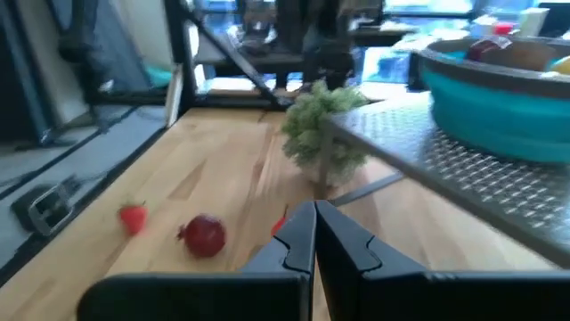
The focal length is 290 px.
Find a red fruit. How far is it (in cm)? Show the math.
Location: (202, 234)
Opposite edges: (188, 249), (220, 221)
Apparent size = √((220 - 188)² + (249 - 221)²) = 43 px
Actual size ≈ 4.4 cm
Distance from the camera = focal length × actual size / apparent size = 290 × 4.4 / 43 = 29.7 cm
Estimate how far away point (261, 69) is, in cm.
95.0
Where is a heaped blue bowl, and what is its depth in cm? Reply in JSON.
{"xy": [501, 106], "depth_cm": 21.0}
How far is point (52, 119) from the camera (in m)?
2.452
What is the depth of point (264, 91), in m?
0.690
